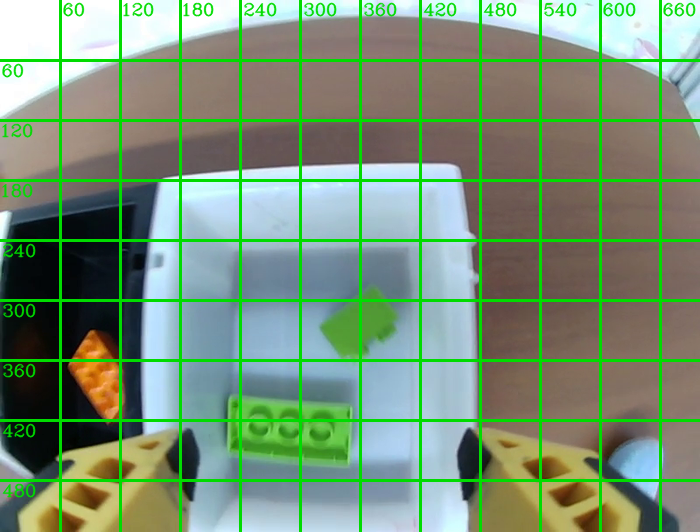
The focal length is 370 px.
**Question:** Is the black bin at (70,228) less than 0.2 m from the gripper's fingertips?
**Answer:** Yes.

